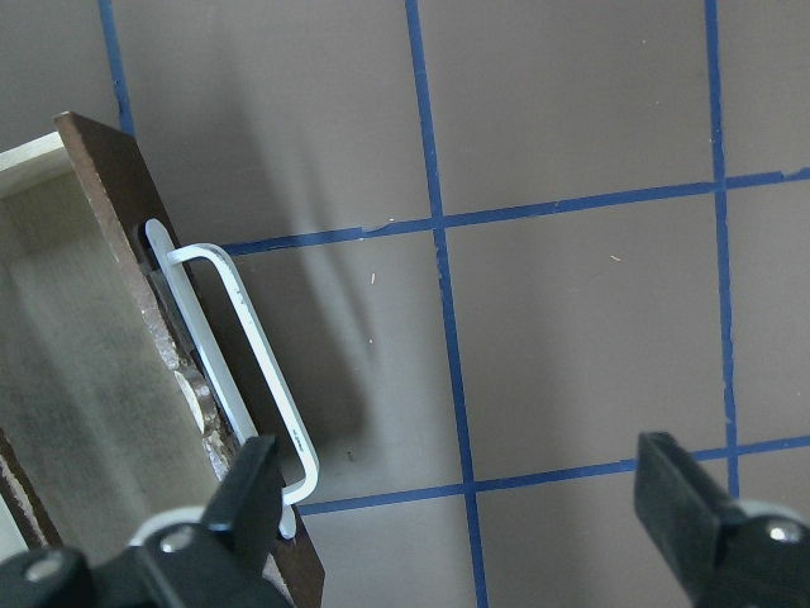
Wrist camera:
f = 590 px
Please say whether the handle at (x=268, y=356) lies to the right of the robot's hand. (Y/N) N
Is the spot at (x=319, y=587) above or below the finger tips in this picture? below
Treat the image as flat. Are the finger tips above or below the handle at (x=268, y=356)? below
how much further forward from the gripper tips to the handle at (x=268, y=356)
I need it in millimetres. 178mm
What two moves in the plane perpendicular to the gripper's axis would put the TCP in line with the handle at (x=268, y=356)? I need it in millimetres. 100mm left, then 30mm down
